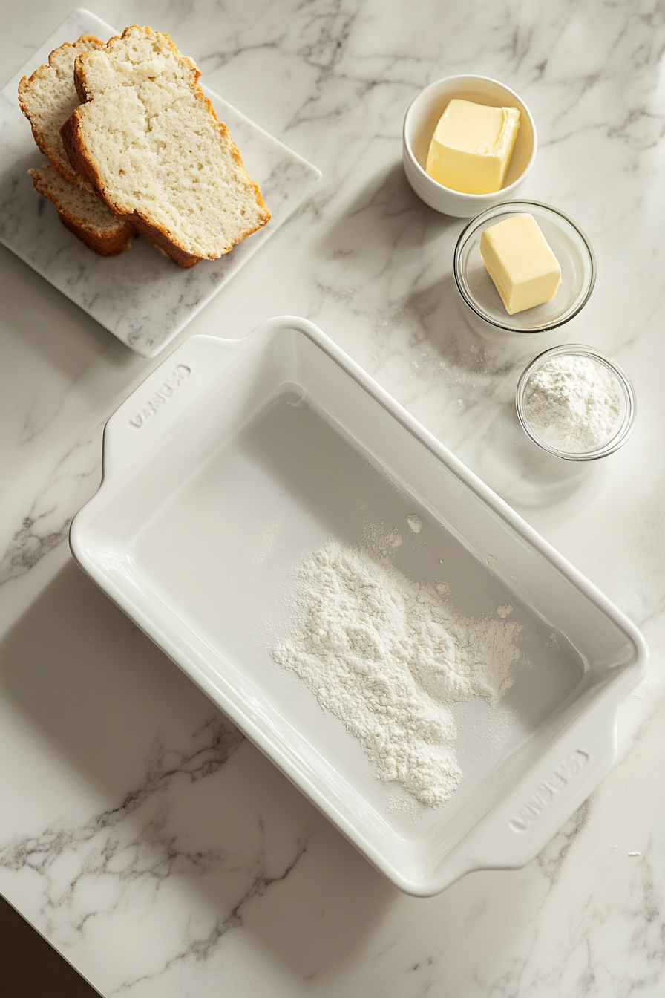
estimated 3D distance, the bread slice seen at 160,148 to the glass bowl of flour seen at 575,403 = 27.9 centimeters
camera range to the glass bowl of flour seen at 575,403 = 56.0 centimeters
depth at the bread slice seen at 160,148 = 56.3 centimeters
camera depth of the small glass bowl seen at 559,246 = 59.1 centimeters
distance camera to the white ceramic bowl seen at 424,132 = 58.7 centimeters
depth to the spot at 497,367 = 59.0 centimeters
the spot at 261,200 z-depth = 57.0 centimeters
